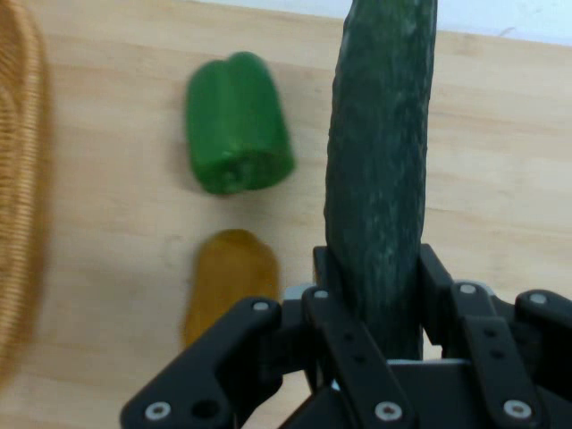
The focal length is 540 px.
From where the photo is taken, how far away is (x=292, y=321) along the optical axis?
0.485 ft

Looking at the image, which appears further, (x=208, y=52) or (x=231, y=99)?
(x=208, y=52)

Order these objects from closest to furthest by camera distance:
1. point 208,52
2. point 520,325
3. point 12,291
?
point 520,325
point 12,291
point 208,52

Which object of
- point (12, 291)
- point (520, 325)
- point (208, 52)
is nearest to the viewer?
point (520, 325)

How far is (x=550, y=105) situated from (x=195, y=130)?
25.1cm

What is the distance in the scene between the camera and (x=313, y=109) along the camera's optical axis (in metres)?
0.384

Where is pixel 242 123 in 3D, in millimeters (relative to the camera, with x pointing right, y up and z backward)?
(-26, 53, -320)

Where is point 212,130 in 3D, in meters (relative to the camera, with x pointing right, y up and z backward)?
(-0.044, 0.049, -0.319)

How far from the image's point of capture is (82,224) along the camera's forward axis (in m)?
0.361

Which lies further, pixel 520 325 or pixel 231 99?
pixel 231 99

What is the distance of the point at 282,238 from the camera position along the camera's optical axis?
355mm

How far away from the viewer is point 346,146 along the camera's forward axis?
174mm

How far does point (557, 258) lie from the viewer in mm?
352

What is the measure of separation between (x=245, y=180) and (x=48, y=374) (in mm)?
169

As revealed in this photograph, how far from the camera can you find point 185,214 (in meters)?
0.362

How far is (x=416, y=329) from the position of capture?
0.573 feet

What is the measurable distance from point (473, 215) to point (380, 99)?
0.715 feet

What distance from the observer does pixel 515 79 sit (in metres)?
0.392

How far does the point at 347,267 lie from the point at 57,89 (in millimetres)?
304

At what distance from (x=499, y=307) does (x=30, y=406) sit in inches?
11.42

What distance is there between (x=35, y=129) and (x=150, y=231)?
93mm

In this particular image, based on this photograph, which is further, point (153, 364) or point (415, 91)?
point (153, 364)

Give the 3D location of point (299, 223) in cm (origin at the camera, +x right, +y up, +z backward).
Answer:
(0.9, -0.7, -35.8)
